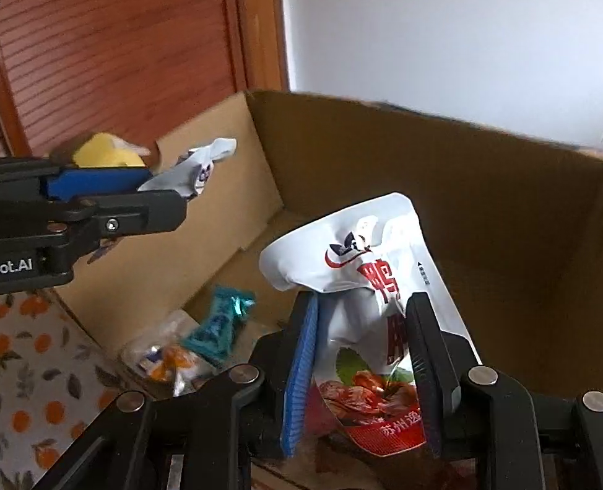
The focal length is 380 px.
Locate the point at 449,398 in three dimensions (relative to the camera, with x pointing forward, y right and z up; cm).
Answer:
(7.3, 3.0, -3.4)

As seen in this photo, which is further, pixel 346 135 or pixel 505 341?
pixel 346 135

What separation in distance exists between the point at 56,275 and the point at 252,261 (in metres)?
0.23

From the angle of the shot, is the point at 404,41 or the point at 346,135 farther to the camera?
the point at 404,41

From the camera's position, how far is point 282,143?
329mm

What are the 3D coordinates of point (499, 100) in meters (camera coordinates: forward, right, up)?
(1.552, 0.937, 0.688)

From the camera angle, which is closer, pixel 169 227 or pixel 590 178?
pixel 169 227

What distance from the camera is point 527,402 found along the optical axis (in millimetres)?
63

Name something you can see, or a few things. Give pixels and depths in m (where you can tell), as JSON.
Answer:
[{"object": "pouch", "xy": [197, 164], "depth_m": 0.155}, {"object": "orange-print cloth", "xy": [23, 388]}, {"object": "box", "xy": [432, 178], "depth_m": 0.265}]

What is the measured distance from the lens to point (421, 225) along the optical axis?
0.30 m

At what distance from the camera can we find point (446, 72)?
5.292 ft

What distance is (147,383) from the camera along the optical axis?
0.786 ft

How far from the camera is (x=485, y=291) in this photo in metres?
0.27

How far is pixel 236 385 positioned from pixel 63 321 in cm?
30.6

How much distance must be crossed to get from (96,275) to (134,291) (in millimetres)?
34

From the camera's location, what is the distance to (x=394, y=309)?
0.12 m

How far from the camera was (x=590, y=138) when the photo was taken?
4.523 feet

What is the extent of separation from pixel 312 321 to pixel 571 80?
1.83 meters
